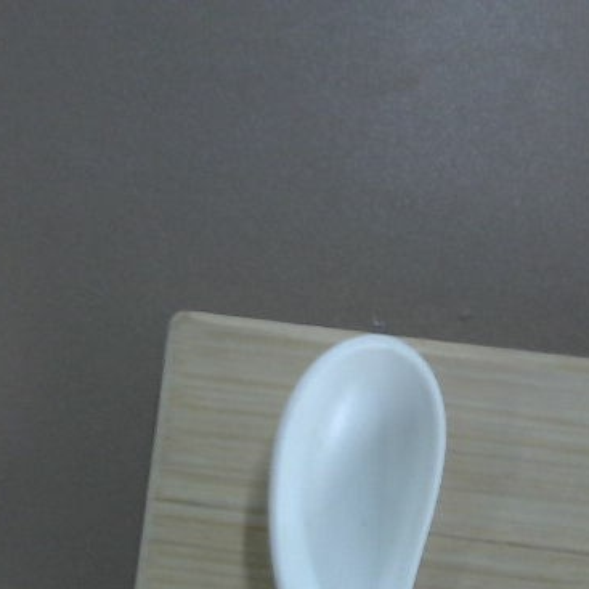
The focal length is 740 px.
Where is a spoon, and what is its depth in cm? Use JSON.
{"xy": [355, 514], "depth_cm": 14.9}
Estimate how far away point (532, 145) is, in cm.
17.9
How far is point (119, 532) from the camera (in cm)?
17.5
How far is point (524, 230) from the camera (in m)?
0.178
